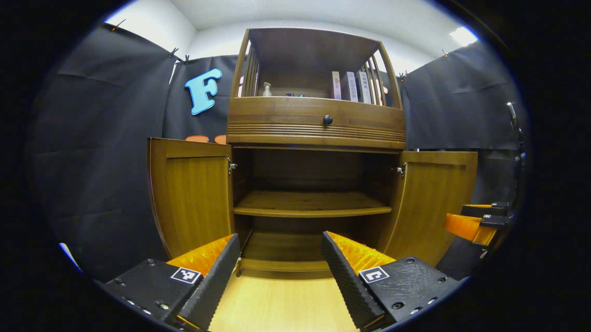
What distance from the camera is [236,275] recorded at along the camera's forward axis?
0.50 meters

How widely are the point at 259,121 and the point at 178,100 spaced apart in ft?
2.54

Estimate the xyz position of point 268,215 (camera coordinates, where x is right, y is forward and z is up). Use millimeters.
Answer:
(-74, 445, -158)

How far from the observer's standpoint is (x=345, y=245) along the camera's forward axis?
115 mm

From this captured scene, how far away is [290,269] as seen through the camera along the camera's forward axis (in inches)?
19.53

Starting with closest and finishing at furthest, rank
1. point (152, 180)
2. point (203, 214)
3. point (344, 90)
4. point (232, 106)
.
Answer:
point (152, 180) → point (203, 214) → point (232, 106) → point (344, 90)

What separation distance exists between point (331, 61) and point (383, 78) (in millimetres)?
414

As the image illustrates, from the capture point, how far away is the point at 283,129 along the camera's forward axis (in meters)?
0.43

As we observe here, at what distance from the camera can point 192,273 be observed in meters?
0.06

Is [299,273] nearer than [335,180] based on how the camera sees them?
Yes

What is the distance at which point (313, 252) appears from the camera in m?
0.63

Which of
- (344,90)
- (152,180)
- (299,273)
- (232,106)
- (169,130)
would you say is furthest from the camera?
(169,130)

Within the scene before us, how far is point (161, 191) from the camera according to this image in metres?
0.18

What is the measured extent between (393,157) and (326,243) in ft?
1.61

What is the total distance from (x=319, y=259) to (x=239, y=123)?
25.13 inches

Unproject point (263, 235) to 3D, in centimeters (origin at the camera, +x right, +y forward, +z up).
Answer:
(-15.7, 76.2, -39.9)

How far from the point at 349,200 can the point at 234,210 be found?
0.41m

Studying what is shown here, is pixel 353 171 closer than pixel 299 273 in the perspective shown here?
No

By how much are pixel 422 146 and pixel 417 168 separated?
75.7cm

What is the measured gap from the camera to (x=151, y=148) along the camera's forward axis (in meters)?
0.16

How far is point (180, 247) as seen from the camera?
200mm

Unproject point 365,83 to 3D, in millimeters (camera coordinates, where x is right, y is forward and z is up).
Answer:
(324, 617, 416)

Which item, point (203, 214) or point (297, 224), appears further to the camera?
point (297, 224)
